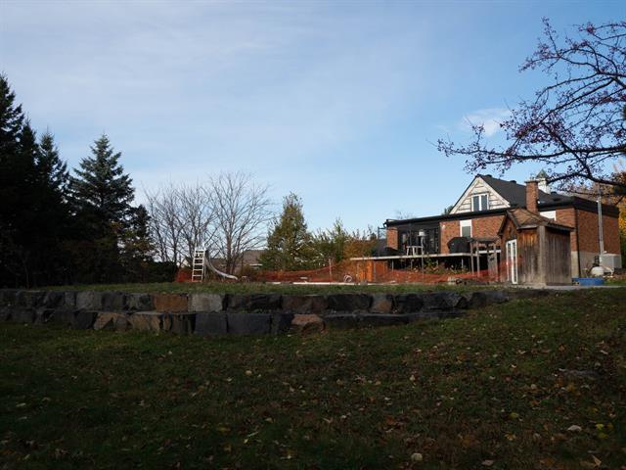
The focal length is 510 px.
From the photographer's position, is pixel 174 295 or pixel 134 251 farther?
pixel 134 251

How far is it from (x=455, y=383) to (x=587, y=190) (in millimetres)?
3898

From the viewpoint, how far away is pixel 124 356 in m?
7.50

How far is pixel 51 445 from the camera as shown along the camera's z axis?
14.3ft

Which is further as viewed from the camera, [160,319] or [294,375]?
[160,319]

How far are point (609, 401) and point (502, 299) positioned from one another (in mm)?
4493

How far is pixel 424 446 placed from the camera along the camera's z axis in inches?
165

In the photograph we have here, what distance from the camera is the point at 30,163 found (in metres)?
21.1

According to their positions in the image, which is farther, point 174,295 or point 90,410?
point 174,295

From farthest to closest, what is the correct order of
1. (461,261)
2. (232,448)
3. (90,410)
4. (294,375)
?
(461,261)
(294,375)
(90,410)
(232,448)

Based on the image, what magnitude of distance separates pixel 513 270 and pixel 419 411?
15.4m

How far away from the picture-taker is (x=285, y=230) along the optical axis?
3262 cm

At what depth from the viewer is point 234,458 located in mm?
4023

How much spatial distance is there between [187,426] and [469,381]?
3031 mm

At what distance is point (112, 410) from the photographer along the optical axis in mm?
5230

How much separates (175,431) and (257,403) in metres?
0.99

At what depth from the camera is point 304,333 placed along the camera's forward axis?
26.9 feet

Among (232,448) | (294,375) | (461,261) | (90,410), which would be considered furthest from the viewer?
(461,261)

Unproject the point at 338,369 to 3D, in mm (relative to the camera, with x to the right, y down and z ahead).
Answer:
(324, 1680, 6324)

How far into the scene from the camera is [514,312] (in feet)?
26.5

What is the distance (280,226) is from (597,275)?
1792 cm

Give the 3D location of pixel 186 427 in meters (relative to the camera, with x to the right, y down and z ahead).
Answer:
(-1.18, 1.78, 4.70)

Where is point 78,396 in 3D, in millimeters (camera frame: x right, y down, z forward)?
(-2661, 1827, 5750)
